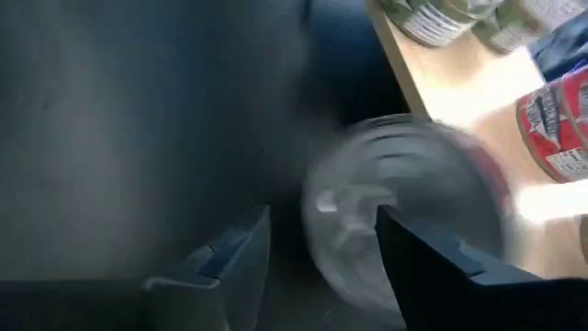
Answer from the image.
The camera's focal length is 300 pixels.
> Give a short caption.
Gripper over a blurry round object near a shelf
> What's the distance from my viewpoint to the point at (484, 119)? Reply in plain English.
Maybe 22.0 centimetres.
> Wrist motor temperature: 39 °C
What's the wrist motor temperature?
39 °C
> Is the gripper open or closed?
Open
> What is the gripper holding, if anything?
It doesn't clearly hold anything, though a blurry, round, greyish object is right by its fingers.
